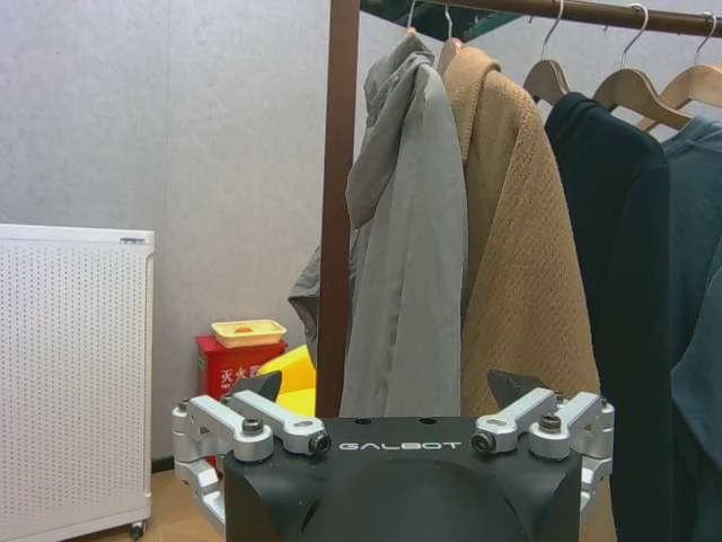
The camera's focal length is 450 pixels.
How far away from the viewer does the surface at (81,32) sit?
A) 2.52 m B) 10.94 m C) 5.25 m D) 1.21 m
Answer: D)
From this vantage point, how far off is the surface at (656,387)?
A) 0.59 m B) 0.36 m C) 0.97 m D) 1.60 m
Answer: B)
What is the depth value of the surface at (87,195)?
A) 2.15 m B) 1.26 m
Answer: B)
